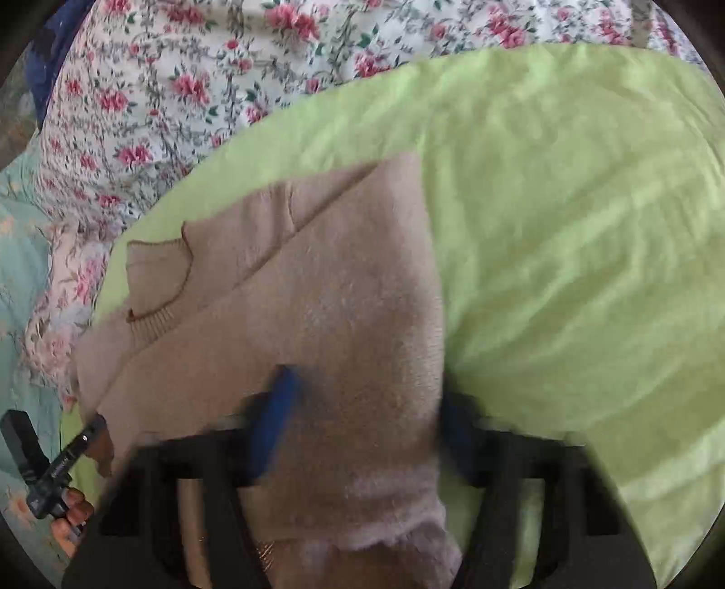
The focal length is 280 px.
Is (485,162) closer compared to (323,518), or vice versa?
(323,518)

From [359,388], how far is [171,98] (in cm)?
36.3

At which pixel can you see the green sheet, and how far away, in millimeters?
(566, 204), 97 millimeters

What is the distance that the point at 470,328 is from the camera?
0.365 ft

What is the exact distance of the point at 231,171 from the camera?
23.8 centimetres

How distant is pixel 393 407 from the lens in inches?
3.95

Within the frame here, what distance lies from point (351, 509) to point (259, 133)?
0.314 m

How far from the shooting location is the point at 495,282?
11.0 centimetres

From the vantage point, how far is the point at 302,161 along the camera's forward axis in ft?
0.649

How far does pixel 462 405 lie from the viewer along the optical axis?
0.086m

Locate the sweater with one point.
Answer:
(326, 298)

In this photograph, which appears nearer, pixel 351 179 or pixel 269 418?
pixel 269 418

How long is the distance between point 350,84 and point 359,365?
0.254 metres

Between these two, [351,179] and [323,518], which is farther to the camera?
[351,179]

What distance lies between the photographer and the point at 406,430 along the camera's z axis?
9.5 cm

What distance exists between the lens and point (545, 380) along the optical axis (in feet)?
0.281

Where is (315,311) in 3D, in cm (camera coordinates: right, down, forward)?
(-2.1, 0.6, 13.0)

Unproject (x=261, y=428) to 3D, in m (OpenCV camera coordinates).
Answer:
(-0.031, 0.042, 0.079)

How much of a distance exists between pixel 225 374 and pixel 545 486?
0.156 meters
